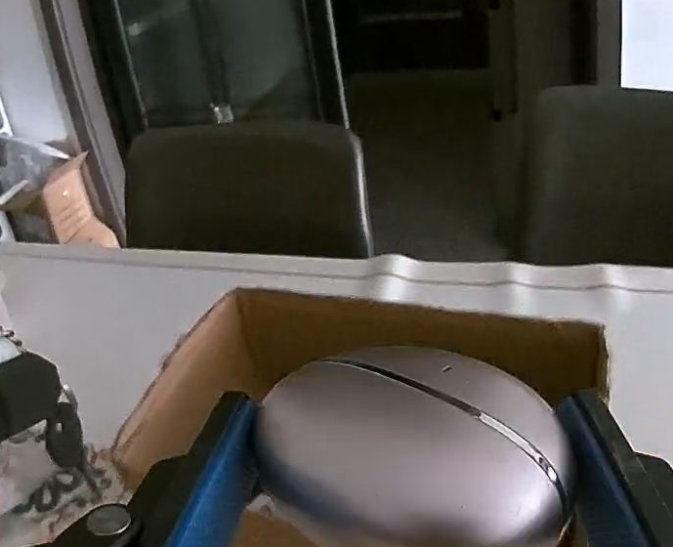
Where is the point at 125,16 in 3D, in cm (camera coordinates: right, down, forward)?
(-64.5, -74.9, 159.9)

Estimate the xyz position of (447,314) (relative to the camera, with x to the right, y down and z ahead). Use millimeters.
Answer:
(62, 23, 331)

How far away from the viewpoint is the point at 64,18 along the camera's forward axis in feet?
5.103

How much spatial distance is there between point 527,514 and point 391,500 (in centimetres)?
2.2

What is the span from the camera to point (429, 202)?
212.4cm

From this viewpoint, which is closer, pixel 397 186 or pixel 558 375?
pixel 558 375

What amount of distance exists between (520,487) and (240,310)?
1.027 ft

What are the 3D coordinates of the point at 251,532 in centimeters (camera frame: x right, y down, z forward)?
(-4.1, 11.8, 25.6)

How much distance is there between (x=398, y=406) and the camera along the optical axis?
9.9cm

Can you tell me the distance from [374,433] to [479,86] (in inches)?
125.49

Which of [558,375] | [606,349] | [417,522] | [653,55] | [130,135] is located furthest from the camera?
[130,135]

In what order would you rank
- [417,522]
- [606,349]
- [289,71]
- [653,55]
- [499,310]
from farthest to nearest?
[289,71] > [653,55] > [499,310] > [606,349] > [417,522]

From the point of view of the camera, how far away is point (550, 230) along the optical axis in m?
0.742

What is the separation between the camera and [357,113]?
292.5 cm

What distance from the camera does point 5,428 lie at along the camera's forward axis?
12.9cm

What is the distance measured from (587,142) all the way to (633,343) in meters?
0.319

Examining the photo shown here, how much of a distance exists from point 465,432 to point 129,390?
510mm

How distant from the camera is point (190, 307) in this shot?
64.0 cm

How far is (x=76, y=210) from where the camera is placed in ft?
6.023

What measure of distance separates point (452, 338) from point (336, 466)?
0.246 meters

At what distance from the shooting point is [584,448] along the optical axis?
0.094 meters

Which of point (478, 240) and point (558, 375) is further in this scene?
point (478, 240)
